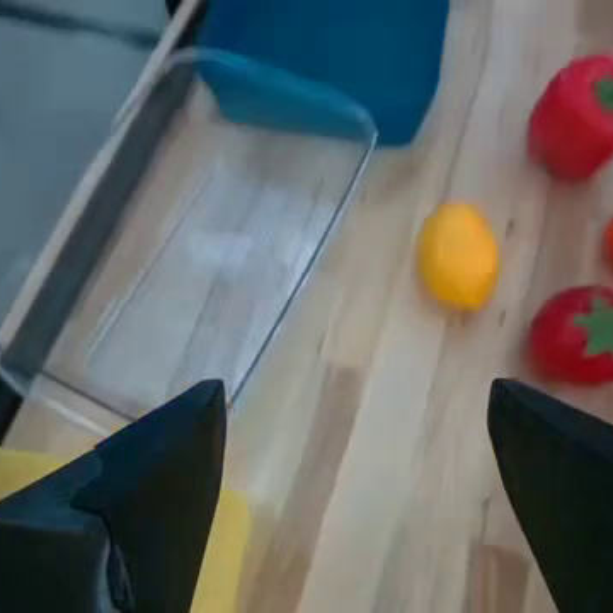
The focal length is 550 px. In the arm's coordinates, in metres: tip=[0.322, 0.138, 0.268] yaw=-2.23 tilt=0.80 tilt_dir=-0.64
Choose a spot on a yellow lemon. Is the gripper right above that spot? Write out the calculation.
Yellow lemon: pixel (458, 246)
Going straight down, the gripper lands at: (331, 524)
Offset right in the image: about 0.088 m
Offset up in the image: about 0.172 m
Image right, in the arm's axes = (cos(yaw), sin(yaw)) = (cos(-2.23), sin(-2.23)) = (-0.612, -0.790)
Image up, in the arm's axes = (-sin(yaw), cos(yaw)) = (0.790, -0.612)
Move = offset right * image right + offset up * image up = 0.088 * (-0.612, -0.790) + 0.172 * (0.790, -0.612) = (0.082, -0.175) m
Goal = tip + move = (0.322, 0.138) + (0.082, -0.175) = (0.404, -0.037) m
Distance to move = sqrt(0.082^2 + (-0.175)^2) = 0.193 m
Lined up (within 0.02 m)? 0.193 >= 0.02, so no
